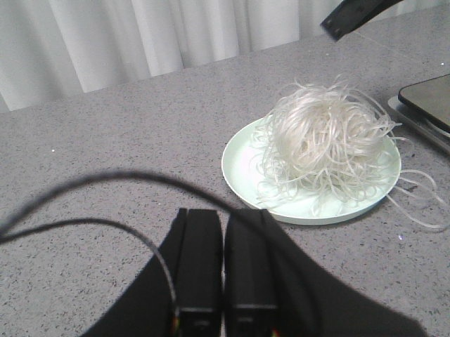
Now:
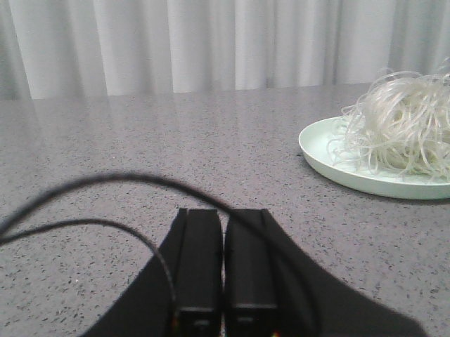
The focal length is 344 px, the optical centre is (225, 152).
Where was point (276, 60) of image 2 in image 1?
[187, 37]
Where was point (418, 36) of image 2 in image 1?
out of view
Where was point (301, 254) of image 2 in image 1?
on the gripper
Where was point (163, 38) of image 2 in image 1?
[54, 35]
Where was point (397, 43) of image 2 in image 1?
[305, 0]
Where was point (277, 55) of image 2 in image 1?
[187, 32]
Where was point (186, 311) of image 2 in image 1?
on the gripper
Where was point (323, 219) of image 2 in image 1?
hidden
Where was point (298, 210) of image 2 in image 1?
hidden
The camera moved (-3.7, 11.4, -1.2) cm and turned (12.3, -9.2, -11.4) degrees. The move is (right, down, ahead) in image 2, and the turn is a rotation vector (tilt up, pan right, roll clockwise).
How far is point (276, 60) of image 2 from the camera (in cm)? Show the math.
In image 1: (187, 37)
Lens distortion: small
Corrected for the turn = (187, 37) rotated by (-12.3, 9.2, 11.4) degrees = (258, 115)
Disparity in y = 115 − 60 = 55 px
Pixels from centre = 115 − 152 = -37 px
Depth = (focal length × move down − pixels from centre × move ahead) / disparity = (344 × 11.4 − (-37) × (-1.2)) / 55 = (3921.6 − 44.4) / 55 = 3877.2 / 55 = 70.5 cm
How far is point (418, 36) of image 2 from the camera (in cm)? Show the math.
In image 1: out of view, so can't triangulate
Estimated depth ≈ 69.2 cm
